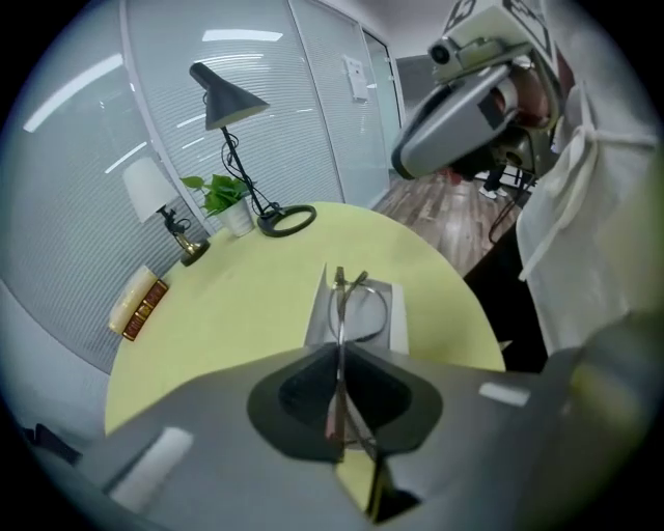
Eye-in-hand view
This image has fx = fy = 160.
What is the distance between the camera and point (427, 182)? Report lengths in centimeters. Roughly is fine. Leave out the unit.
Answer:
201
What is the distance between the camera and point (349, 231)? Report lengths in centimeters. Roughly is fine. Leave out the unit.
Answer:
31
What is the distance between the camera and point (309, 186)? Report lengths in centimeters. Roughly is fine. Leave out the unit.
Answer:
108
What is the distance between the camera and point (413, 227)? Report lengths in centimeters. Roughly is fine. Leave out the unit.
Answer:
134
